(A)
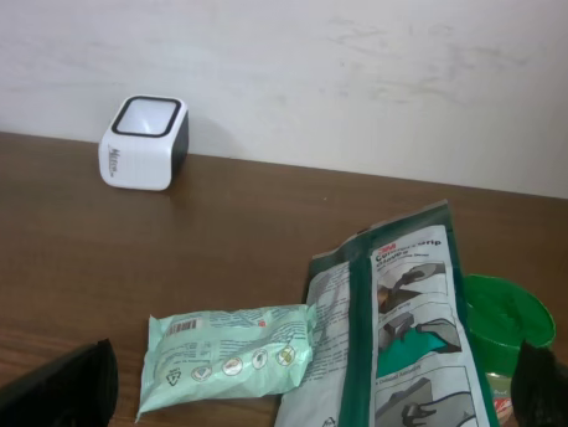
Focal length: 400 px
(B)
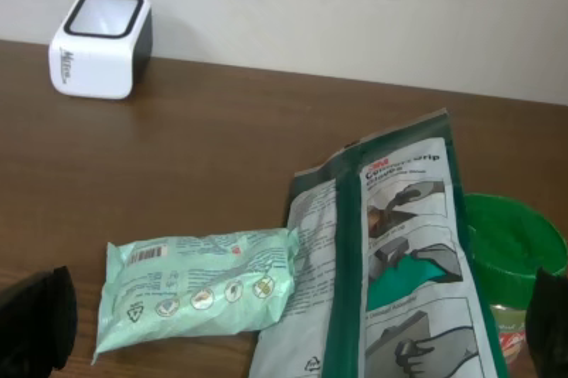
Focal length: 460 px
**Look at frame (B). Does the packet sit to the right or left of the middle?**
right

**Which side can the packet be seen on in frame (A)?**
right

